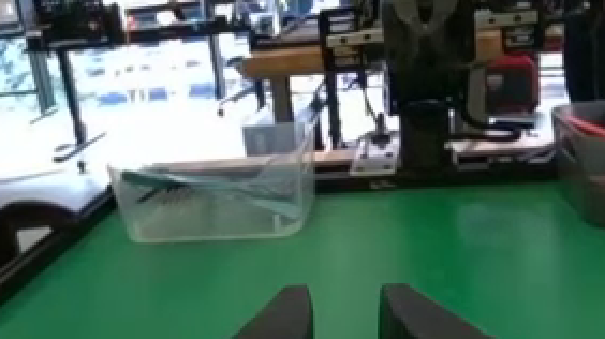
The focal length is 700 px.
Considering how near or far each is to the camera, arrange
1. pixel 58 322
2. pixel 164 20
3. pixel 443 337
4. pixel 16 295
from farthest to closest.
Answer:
pixel 164 20
pixel 16 295
pixel 58 322
pixel 443 337

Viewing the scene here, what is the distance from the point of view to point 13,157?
4485 millimetres

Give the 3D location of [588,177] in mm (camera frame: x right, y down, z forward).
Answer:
(248, 7, 610)

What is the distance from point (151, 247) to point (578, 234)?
0.40m

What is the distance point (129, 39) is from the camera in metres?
4.24

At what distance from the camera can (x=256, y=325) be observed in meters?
0.09

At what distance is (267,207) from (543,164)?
0.30 m

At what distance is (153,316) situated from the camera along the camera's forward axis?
0.54 m

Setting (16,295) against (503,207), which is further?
(503,207)

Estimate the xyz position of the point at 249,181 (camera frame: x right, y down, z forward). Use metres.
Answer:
(-0.051, 0.012, 0.671)

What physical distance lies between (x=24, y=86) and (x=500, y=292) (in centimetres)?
456.2

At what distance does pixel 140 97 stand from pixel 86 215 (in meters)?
3.77

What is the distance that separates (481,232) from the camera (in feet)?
2.07

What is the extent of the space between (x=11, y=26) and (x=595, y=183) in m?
4.46

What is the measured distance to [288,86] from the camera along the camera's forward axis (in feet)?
7.36

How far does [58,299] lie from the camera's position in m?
0.59

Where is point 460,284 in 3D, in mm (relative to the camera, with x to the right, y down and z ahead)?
(121, 89, 537)

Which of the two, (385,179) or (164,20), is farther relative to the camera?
(164,20)

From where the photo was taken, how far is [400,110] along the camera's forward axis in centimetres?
76.1

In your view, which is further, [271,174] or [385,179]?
[385,179]

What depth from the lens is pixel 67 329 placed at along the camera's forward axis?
53.4cm

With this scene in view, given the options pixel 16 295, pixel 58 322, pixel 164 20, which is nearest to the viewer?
pixel 58 322

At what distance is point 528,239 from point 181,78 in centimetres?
391.5
